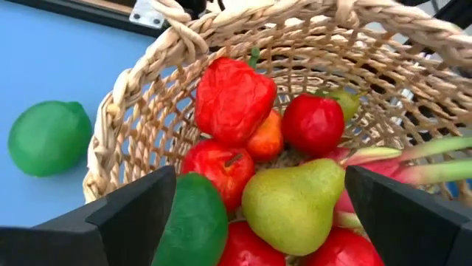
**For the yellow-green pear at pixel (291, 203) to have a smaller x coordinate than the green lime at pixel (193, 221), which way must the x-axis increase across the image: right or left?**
Left

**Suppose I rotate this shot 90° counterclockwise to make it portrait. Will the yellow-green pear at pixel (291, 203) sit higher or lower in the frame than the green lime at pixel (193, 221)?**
Higher

